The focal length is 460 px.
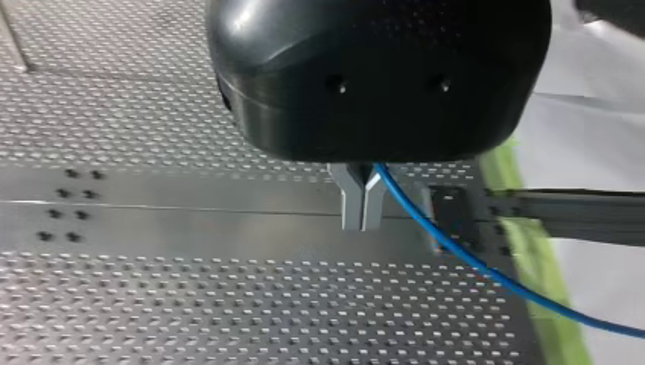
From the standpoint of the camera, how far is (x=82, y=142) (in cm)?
59.9

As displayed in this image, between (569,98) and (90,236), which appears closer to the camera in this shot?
(90,236)

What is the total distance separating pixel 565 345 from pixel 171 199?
0.472 m

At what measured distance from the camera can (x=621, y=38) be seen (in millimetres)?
915

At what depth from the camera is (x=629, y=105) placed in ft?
2.556

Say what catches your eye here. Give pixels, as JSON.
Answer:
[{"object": "cable", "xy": [457, 254]}]

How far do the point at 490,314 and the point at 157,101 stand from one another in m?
0.519

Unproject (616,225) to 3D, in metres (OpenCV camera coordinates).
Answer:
(0.380, 0.038, 0.610)

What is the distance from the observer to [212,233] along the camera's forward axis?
0.535m

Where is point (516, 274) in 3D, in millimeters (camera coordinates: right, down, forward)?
(220, 91, 541)

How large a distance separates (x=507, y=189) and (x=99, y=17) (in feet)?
2.285

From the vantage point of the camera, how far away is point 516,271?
54.4 centimetres

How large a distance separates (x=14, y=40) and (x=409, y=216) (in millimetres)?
587

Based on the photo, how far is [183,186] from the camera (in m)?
0.573

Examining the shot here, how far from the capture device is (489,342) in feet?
1.601

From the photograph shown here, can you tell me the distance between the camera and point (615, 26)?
944mm

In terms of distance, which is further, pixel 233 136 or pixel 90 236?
pixel 233 136

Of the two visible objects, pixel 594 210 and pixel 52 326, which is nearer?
pixel 52 326
